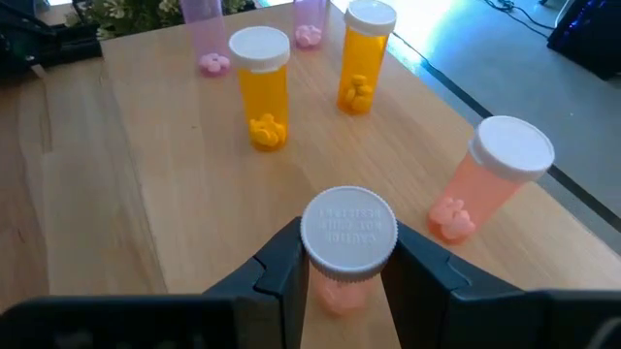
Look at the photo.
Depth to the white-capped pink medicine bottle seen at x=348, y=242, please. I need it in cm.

8.3 cm

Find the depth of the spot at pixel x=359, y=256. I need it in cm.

8.1 cm

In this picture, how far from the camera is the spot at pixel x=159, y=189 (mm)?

160 mm

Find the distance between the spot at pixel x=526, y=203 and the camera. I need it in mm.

169 mm

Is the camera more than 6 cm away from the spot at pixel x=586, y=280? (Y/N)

Y

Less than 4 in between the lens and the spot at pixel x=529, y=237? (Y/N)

N

